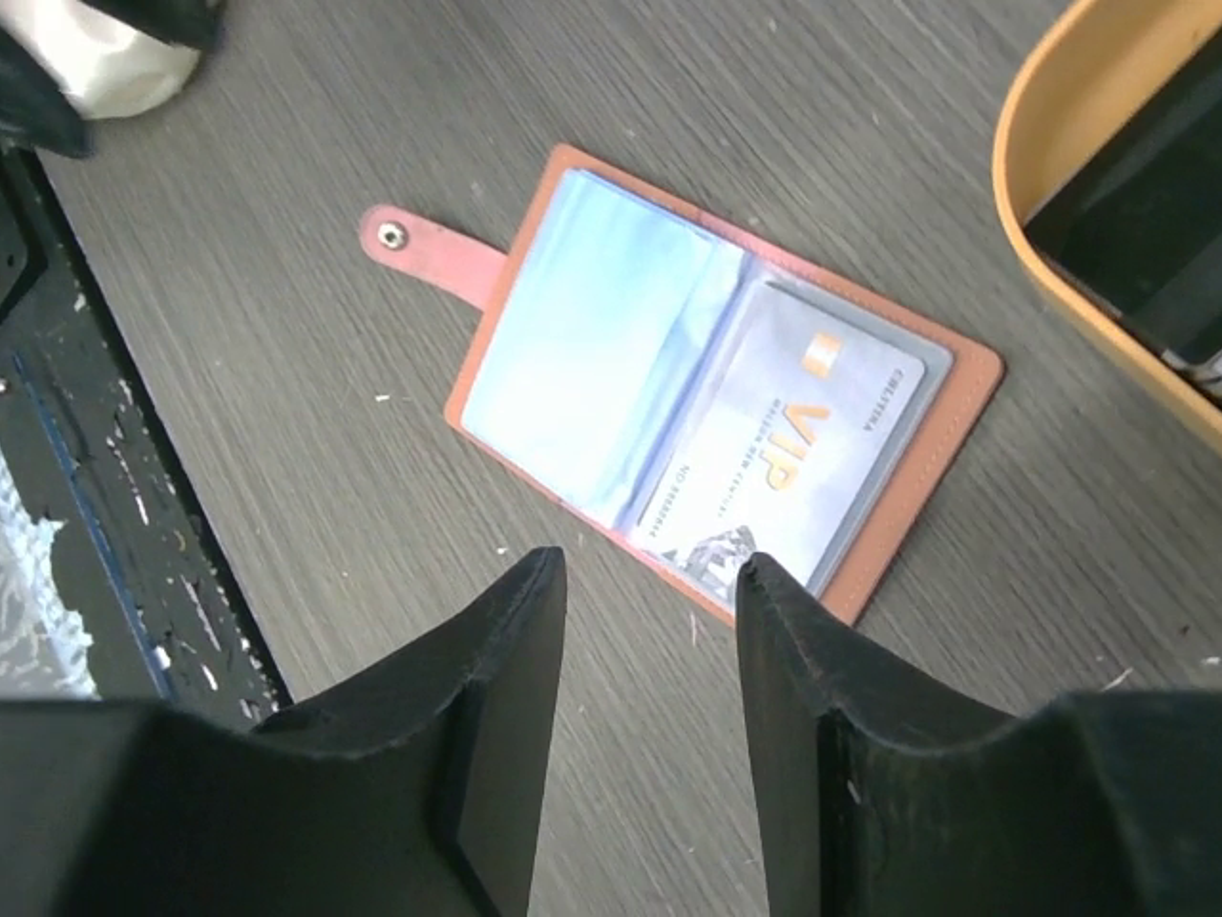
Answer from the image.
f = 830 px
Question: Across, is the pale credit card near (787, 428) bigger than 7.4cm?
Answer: No.

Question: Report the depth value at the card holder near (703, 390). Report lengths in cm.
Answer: Maybe 24.3cm.

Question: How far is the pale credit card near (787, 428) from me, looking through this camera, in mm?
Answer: Somewhere near 231mm.

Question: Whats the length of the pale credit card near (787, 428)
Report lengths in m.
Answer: It measures roughly 0.086m.

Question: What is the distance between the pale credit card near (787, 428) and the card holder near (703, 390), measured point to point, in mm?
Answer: Roughly 28mm.

